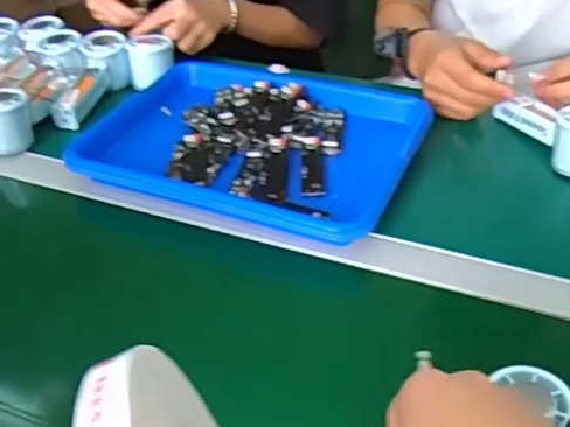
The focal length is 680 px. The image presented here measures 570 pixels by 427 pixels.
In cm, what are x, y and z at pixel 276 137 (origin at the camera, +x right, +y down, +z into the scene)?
(-0.9, -8.1, 71.3)

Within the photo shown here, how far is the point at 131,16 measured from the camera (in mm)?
868

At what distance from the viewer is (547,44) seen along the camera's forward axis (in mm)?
927

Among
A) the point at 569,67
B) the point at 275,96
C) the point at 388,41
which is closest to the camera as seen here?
the point at 569,67

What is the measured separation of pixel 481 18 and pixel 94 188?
1.966ft

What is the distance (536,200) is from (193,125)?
38.0cm

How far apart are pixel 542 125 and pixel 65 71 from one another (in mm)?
574

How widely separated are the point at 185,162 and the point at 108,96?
230 millimetres

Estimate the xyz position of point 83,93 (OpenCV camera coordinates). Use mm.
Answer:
(-242, -144, 813)

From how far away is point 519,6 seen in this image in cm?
92.2

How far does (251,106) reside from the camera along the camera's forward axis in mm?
765

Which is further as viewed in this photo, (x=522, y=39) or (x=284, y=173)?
(x=522, y=39)

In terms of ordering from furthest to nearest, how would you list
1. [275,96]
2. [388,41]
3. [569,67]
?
1. [388,41]
2. [275,96]
3. [569,67]

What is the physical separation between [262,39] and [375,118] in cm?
30.2

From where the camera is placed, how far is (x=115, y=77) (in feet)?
2.839

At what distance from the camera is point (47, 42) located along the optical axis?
87.0cm

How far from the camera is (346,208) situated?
63.4 cm

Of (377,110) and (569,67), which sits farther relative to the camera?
(377,110)

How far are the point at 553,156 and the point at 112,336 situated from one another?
58.7 cm

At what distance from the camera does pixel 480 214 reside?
2.337 ft

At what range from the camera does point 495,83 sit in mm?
703

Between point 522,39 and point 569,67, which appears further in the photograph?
point 522,39

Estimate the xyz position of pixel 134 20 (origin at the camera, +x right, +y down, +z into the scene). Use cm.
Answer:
(-19.3, -24.9, 86.9)
